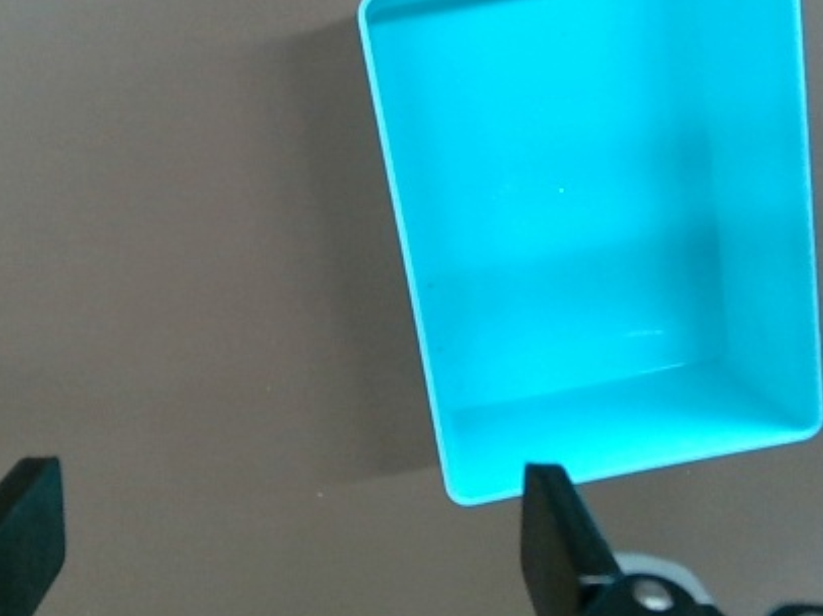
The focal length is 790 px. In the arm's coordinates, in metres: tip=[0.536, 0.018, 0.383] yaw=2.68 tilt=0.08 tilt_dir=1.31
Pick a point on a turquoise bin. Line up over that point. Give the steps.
Turquoise bin: pixel (592, 110)
Spot straight below the gripper: (321, 176)
Error right in the image: about 0.187 m
Error up in the image: about 0.043 m
Image right, in the arm's axes = (cos(yaw), sin(yaw)) = (cos(2.68), sin(2.68)) = (-0.895, 0.445)
Image up, in the arm's axes = (-sin(yaw), cos(yaw)) = (-0.445, -0.895)
Move = error right * image right + error up * image up = 0.187 * (-0.895, 0.445) + 0.043 * (-0.445, -0.895) = (-0.186, 0.045) m
Goal = tip + move = (0.536, 0.018) + (-0.186, 0.045) = (0.350, 0.063) m
Distance to move = sqrt((-0.186)^2 + 0.045^2) = 0.191 m
Lined up already (within 0.02 m)? 0.191 >= 0.02, so no
